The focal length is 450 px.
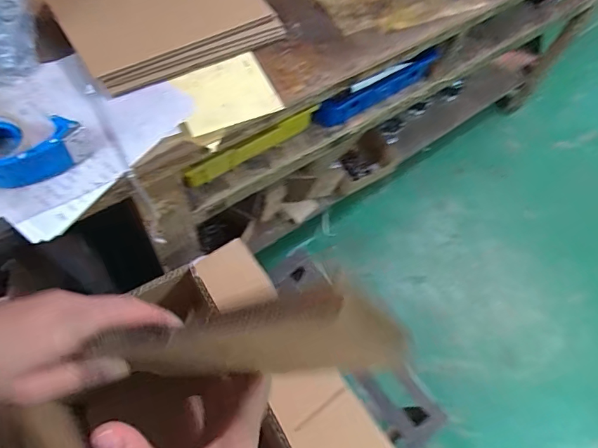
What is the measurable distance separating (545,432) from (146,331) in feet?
4.63

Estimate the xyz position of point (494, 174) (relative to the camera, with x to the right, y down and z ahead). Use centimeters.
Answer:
(72.8, -18.6, 165.0)

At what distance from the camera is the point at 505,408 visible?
1322mm

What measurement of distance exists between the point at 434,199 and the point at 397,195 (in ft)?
0.43

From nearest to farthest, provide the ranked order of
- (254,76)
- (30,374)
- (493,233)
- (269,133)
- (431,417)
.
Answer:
(30,374) → (254,76) → (269,133) → (431,417) → (493,233)

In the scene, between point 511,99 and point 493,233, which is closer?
point 493,233

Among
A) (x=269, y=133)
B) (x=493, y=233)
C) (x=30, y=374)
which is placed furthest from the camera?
(x=493, y=233)

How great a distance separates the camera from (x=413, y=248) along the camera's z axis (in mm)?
1491

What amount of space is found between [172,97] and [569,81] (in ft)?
5.83

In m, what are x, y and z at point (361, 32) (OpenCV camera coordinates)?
(0.120, -0.368, 0.832)

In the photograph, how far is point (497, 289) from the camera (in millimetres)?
1446

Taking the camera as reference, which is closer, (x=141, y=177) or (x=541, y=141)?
(x=141, y=177)

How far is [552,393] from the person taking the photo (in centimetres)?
136.1

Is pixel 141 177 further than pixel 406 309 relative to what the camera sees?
No

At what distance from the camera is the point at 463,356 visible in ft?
4.42

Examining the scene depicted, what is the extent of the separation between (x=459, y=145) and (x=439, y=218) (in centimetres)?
32.4

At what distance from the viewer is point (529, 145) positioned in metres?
1.71

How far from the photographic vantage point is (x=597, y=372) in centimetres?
142.4

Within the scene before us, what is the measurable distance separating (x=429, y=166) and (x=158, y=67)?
3.777 ft

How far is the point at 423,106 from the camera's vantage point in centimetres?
140.1

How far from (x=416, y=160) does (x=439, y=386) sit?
0.76 metres

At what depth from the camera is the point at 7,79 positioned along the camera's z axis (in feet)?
2.25

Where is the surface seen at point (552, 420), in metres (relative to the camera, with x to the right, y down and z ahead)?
(0.735, 0.568, 1.331)
